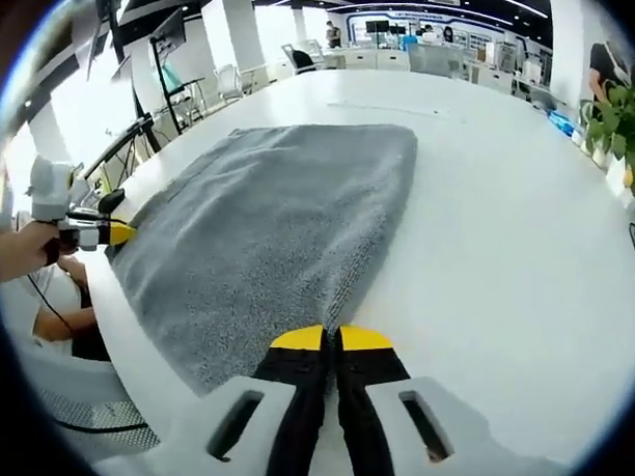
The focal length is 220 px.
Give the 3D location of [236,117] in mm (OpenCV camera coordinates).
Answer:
(-225, -324, 502)

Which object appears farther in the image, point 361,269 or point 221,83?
point 221,83

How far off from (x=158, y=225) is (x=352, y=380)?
28.7 cm

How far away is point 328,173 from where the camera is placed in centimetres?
22.7

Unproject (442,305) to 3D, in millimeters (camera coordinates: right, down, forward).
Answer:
(83, 46, 125)

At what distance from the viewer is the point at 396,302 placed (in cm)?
13.4

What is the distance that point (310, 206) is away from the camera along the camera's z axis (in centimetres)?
19.8

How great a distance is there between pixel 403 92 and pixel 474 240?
485mm

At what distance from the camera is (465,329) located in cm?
11.1

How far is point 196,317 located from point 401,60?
9.181ft

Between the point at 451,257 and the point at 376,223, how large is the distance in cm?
6.7

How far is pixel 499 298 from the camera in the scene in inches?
4.53

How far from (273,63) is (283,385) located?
14.226 feet

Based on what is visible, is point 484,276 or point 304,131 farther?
point 304,131

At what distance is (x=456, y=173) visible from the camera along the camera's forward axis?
206 millimetres

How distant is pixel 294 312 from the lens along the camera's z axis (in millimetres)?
139

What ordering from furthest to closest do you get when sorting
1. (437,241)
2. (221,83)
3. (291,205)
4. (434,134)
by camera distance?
(221,83), (434,134), (291,205), (437,241)

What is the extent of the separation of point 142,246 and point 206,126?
474 mm

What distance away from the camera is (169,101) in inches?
48.77

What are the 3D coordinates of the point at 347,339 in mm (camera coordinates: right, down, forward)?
(14, 48, 95)

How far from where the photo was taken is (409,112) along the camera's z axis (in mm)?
342

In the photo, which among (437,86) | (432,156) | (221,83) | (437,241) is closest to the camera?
(437,241)

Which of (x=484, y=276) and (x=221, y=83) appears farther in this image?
(x=221, y=83)
